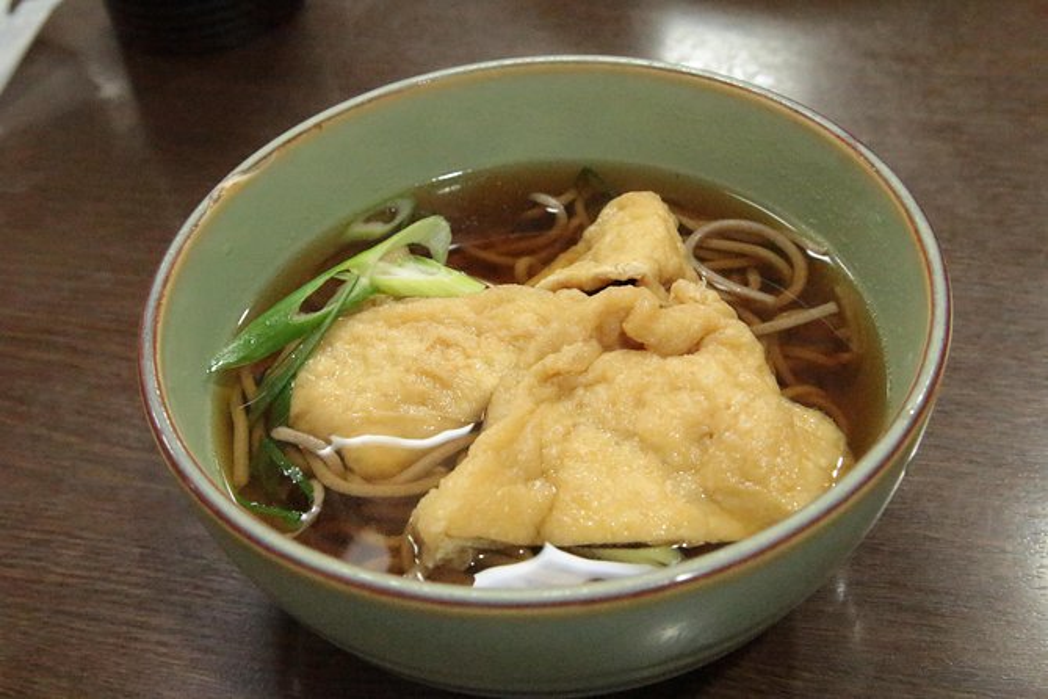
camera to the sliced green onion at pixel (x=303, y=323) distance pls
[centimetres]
Its depth is about 37.1 centimetres.
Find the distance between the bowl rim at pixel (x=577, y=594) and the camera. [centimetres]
It's roughly 27.3 centimetres from the lens.
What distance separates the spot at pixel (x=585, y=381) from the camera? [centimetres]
The camera is 34.7 centimetres from the spot at pixel (x=585, y=381).
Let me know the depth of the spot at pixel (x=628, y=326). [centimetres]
Roughly 35.2 centimetres from the viewpoint.
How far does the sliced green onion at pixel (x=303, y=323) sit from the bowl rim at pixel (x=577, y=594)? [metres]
Around 0.126 metres, point to point.
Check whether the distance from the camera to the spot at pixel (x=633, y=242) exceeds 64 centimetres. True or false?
False.
